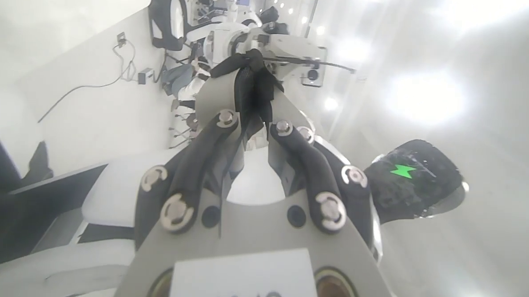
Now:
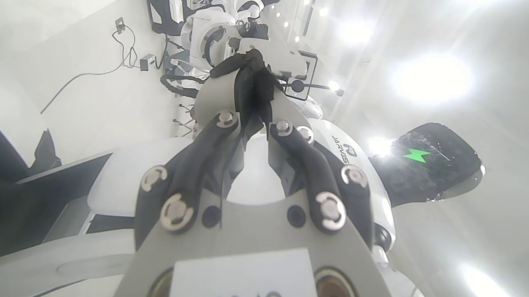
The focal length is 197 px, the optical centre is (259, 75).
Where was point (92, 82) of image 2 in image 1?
[90, 94]
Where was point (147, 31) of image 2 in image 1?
[147, 45]
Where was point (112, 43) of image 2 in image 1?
[112, 56]
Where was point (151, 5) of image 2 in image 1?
[152, 20]
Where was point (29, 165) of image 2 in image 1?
[22, 175]
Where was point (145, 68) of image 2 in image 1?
[143, 81]
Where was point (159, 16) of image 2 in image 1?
[160, 31]
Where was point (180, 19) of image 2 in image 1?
[180, 35]
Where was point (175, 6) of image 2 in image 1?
[176, 23]
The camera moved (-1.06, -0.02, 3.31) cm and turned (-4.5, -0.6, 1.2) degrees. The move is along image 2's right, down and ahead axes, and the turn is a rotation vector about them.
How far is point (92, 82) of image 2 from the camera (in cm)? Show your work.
Match in image 1: (90, 94)
Lens distortion: small
Without the rotation = (90, 94) rotated by (4.5, 0.6, -1.2) degrees = (95, 82)
Disparity in x = 95 - 92 = 3 px, too small to triangulate
Depth: about 138.7 cm
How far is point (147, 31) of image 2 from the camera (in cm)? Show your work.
Match in image 1: (147, 45)
Lens distortion: small
Without the rotation = (147, 45) rotated by (4.5, 0.6, -1.2) degrees = (147, 32)
Disparity in y = 32 - 31 = 1 px, too small to triangulate
Depth: about 222.1 cm
